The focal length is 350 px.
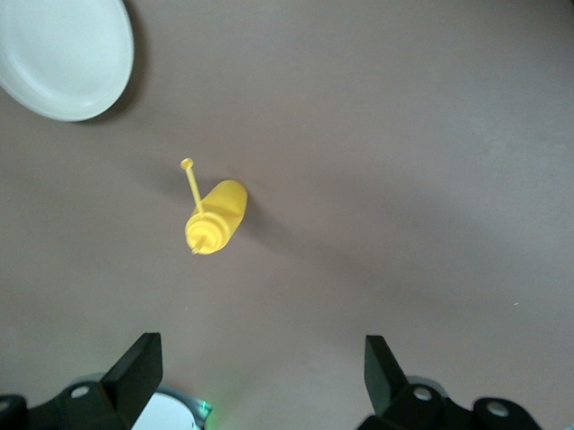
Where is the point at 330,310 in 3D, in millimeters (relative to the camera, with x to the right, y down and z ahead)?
(68, 154, 568)

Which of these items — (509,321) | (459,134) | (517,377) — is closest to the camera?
(459,134)

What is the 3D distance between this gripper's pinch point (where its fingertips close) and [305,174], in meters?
0.341

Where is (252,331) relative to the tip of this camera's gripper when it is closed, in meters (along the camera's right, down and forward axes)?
(-0.053, 0.139, 0.437)

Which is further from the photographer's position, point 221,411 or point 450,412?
point 221,411

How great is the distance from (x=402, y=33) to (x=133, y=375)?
436 millimetres

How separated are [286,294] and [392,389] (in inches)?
17.99

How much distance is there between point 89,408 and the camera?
0.321 feet

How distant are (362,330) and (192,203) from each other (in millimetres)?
345

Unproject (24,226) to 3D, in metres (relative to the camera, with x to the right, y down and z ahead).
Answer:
(-0.428, 0.016, 0.556)

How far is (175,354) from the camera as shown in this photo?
0.638 metres

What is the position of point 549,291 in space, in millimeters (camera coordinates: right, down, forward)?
(395, 114, 522)

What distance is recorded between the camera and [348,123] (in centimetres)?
45.1

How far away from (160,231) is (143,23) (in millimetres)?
287

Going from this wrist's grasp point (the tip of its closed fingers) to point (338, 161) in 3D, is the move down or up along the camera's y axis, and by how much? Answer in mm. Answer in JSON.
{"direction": "up", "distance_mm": 134}

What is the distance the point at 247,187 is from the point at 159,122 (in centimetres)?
14.8

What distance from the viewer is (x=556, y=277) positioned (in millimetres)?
512

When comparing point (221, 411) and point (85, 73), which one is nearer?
point (85, 73)

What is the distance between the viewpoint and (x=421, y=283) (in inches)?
21.03

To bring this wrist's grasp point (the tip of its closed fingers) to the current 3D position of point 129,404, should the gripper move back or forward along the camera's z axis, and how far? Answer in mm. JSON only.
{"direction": "back", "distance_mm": 44}

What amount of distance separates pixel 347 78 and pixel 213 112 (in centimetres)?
17.8

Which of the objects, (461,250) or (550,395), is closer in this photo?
(461,250)

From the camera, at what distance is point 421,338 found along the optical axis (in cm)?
57.5

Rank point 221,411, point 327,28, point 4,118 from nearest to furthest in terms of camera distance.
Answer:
1. point 327,28
2. point 4,118
3. point 221,411

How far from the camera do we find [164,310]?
600 mm

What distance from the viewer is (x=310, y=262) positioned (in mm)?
535

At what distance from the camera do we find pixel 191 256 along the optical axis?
0.552 metres
